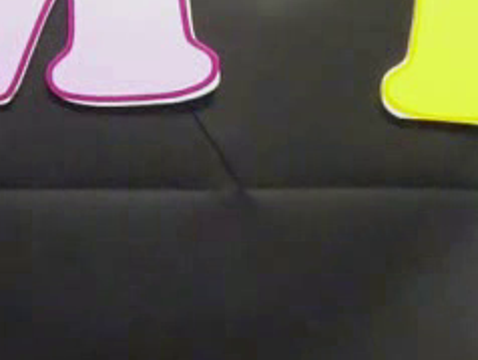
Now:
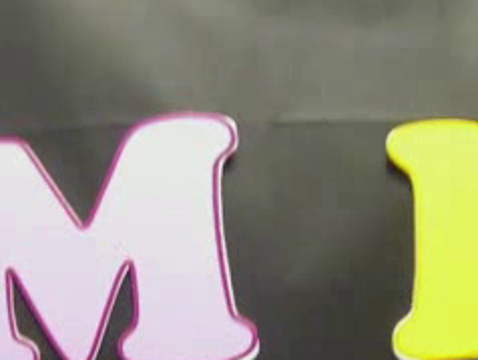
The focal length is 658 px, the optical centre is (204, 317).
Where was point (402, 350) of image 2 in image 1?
[391, 101]
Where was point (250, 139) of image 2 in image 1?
out of view
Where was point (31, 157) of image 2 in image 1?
out of view
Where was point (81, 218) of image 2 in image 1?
out of view
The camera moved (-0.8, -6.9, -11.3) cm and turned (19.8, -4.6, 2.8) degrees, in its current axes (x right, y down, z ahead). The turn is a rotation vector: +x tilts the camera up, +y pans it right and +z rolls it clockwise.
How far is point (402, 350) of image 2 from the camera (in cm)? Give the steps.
Same point in image 1: (391, 101)
Lens distortion: too large to triangulate
Depth ≈ 69.7 cm
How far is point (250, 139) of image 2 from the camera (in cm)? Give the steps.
Same point in image 1: out of view, so can't triangulate
Depth ≈ 70.8 cm
